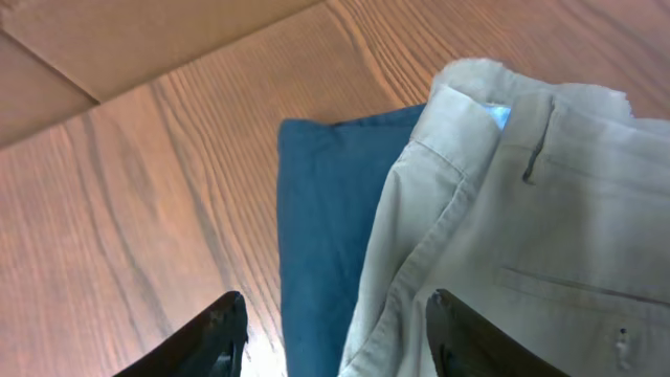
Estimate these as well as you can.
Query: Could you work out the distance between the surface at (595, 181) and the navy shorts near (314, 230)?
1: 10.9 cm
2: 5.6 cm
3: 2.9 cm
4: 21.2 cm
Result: 4
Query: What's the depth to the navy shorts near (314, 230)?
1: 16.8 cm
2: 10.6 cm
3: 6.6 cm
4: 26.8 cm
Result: 4
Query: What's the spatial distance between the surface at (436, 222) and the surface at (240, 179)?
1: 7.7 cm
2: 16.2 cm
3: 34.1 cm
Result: 2
